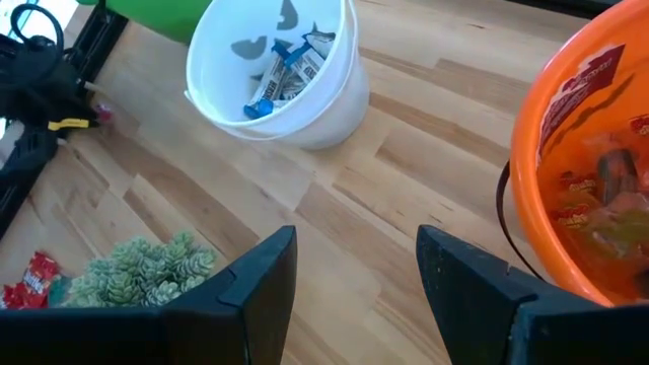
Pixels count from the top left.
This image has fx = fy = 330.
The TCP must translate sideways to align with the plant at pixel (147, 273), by 15 cm to the left.
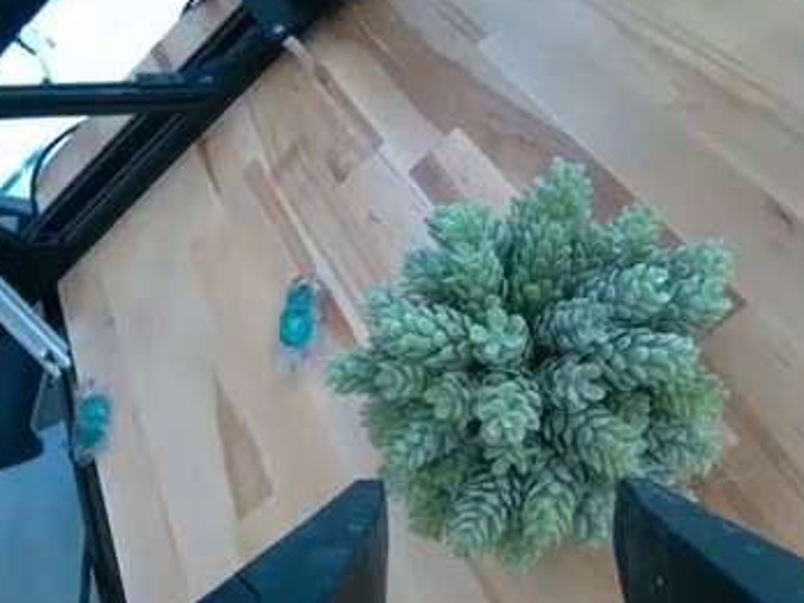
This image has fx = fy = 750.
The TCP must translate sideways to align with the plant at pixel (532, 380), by 2 cm to the right.
